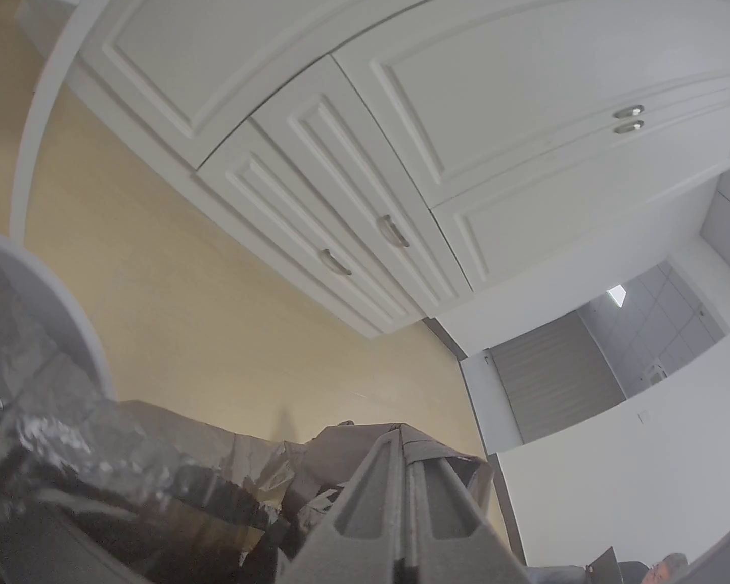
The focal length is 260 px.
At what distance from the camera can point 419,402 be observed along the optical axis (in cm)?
117.4

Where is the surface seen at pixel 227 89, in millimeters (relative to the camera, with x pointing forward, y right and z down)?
(389, -264, -369)

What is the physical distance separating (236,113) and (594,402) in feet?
20.606

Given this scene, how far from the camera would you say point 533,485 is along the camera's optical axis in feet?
4.462

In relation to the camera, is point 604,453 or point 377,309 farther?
point 604,453

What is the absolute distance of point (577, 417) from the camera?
12.189 feet

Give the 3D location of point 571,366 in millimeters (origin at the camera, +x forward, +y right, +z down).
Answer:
(4074, 4026, 1461)

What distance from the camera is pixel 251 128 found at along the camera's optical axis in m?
0.449

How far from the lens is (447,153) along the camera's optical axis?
0.511 metres

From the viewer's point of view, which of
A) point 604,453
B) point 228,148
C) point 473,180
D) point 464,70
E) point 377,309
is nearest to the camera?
point 464,70

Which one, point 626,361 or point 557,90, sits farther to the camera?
point 626,361

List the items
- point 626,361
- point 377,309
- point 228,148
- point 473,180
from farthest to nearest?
1. point 626,361
2. point 377,309
3. point 473,180
4. point 228,148

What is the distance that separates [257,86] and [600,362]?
21.165 feet

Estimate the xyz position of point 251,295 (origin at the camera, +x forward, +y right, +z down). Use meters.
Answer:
(0.621, -0.278, 0.007)

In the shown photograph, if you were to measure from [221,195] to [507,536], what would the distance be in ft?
7.952

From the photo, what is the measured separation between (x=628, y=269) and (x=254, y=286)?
2.759m

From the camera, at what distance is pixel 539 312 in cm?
197.2

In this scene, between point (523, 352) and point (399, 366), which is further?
point (523, 352)

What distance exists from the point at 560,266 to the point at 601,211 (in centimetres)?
117.9

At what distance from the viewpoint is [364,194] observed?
566 millimetres

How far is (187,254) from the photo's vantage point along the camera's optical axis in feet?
1.662

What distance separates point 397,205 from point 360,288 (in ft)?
0.976

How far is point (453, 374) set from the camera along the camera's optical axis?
197.9cm
